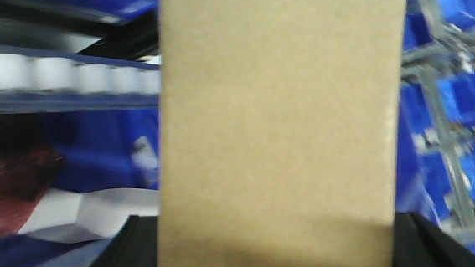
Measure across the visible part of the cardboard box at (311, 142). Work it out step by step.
True span ≈ 5.5 cm
Opposite edges: (161, 142), (395, 142)
Span in pixels = 395 - 161 = 234 px
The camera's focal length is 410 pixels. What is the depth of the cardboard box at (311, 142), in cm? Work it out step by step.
Depth = focal length · true span / span in pixels = 410 · 5.5 / 234 = 9.6 cm
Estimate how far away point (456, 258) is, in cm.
8.5
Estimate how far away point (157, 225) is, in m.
0.101
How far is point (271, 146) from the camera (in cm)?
9.7
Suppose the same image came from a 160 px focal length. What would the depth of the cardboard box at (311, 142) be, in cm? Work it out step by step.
Depth = focal length · true span / span in pixels = 160 · 5.5 / 234 = 3.8 cm
